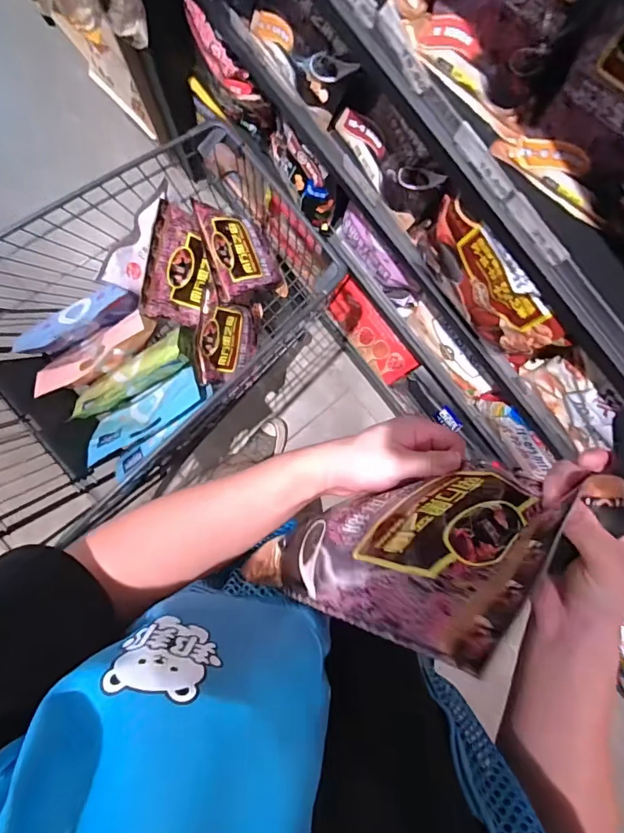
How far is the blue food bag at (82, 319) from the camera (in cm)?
91.7
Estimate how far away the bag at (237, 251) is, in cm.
98.2
